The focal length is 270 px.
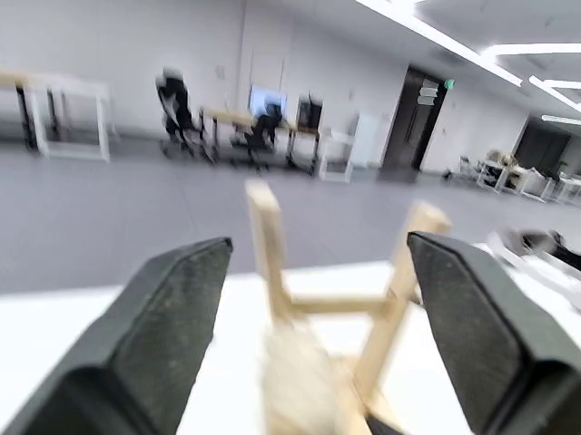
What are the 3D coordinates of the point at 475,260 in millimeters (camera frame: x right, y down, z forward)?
(43, 7, 68)

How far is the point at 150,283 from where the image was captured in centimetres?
6.3

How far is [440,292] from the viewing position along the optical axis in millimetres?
76

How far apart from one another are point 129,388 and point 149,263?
0.094 feet

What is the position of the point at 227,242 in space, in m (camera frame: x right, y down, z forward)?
(-0.027, 0.004, 0.101)

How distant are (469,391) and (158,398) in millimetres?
70

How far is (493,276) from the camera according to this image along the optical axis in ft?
0.21

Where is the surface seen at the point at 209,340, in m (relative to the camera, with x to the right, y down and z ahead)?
(-0.028, 0.034, 0.084)

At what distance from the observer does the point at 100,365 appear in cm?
4.6

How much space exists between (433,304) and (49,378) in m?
0.09

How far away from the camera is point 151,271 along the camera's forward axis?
6.7cm

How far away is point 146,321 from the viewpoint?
56mm

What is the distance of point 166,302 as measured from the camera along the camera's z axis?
0.205 feet

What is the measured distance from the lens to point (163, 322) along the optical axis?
0.06 m

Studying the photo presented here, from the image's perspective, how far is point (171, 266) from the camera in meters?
0.07

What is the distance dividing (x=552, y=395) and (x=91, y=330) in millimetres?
83
